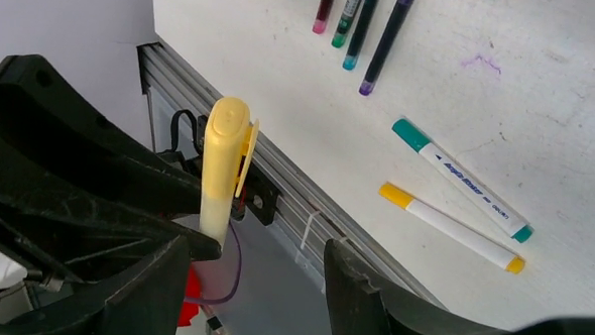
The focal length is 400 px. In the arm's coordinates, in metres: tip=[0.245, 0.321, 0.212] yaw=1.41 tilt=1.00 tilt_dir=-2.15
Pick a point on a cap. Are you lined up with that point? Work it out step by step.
Cap: pixel (224, 137)
Spot straight below the gripper: (516, 138)
Gap right in the picture ≈ -0.015 m
Gap up in the picture ≈ 0.040 m
Picture right, in the arm's axes = (cos(yaw), sin(yaw)) = (cos(1.41), sin(1.41)) = (0.160, 0.987)
Picture up, in the arm's axes = (-sin(yaw), cos(yaw)) = (-0.987, 0.160)
Move = gap right × picture right + gap up × picture up = -0.015 × (0.160, 0.987) + 0.040 × (-0.987, 0.160) = (-0.042, -0.008) m
Goal = tip + move = (0.245, 0.321) + (-0.042, -0.008) = (0.203, 0.313) m
Distance to move = √((-0.042)² + (-0.008)²) = 0.043 m
Lined up (within 0.02 m)? 0.043 ≥ 0.02, so no
